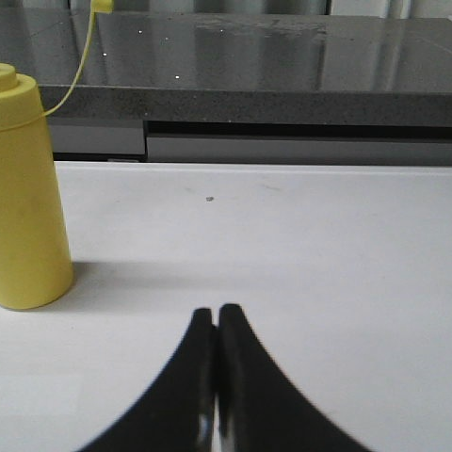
Swiping the bottle at (8, 206) away from the gripper: right or left, from the camera's view? -> left
If this photo were flipped top to bottom, which half would the bottle at (8, 206) appear in, left or right? -> left
